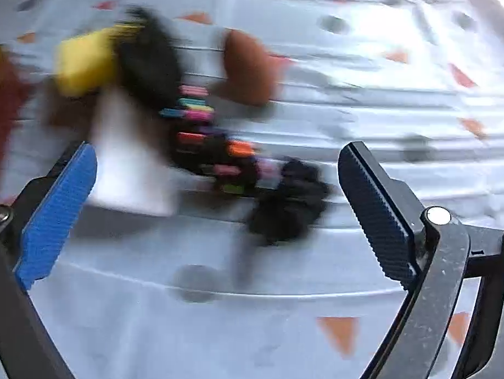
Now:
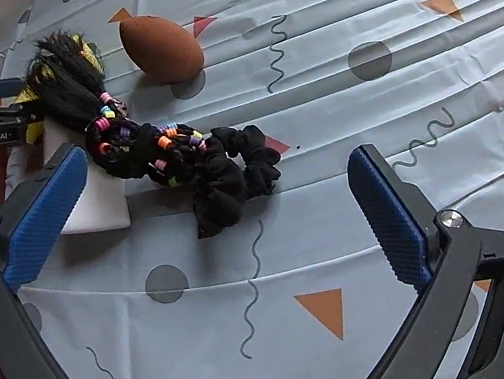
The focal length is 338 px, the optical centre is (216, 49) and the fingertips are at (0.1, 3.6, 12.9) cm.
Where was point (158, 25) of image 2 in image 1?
[260, 47]
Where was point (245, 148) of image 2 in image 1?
[304, 182]
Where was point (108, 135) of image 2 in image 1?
[191, 127]
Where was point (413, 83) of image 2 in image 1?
[441, 176]
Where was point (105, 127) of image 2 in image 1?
[197, 119]
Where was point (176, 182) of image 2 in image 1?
[237, 191]
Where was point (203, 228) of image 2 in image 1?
[248, 239]
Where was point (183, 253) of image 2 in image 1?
[220, 258]
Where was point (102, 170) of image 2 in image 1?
[164, 156]
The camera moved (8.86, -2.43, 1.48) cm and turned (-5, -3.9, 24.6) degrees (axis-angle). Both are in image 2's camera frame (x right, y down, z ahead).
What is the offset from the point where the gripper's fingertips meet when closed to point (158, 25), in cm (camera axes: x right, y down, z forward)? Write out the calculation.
Match in image 1: (260, 47)
Lens distortion: small
With the camera's turn undone = (260, 47) rotated by (5, 3.9, -24.6) degrees = (272, -5)
Parallax in x = 272 − 158 = 114 px
Pixels from centre = 272 − 216 = 56 px
Depth = (focal length × move right − pixels from centre × move ahead) ÷ parallax = (338 × 8.86 − 56 × 1.48) ÷ 114 = (2994.68 − 82.88) ÷ 114 = 2911.8 ÷ 114 = 25.5 cm
Right of the camera = (x − centre x) × depth ÷ focal length = (158 − 216) × 25.5 ÷ 338 = -4.4 cm
Down from the camera = (y − centre y) × depth ÷ focal length = (25 − 49) × 25.5 ÷ 338 = -1.8 cm
Offset = (right, down, depth) − fingertips = (-4.4, -1.8, 25.5) − (0.1, 3.6, 12.9) = (-4.5, -5.4, 12.6) cm
Between the fingers? no
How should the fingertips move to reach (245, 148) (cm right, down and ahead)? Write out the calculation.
Match in image 1: (304, 182)
Lens distortion: too large to triangulate
Depth ≈ 18.9 cm
Right of the camera ≈ 1.7 cm
Down from the camera ≈ 5.7 cm
Offset = (right, down, depth) − fingertips = (1.7, 5.7, 18.9) − (0.1, 3.6, 12.9) = (1.6, 2.1, 6.0) cm
Between the fingers? no
